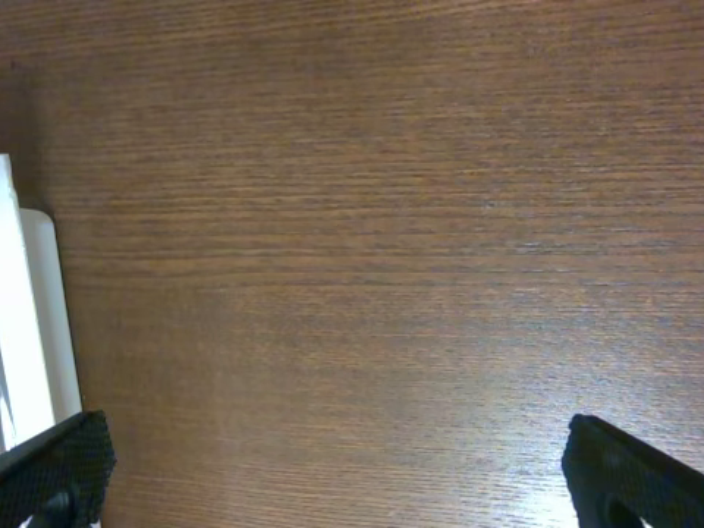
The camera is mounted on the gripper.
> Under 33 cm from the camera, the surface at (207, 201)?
Yes
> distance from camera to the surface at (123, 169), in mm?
Estimated at 207 mm.
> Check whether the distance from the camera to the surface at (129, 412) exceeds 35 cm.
No
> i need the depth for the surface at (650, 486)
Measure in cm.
Approximately 7.2 cm.
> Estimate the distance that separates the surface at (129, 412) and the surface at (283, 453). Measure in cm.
Around 8.0 cm, point to point.
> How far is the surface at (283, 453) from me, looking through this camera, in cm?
22.2 cm or so.
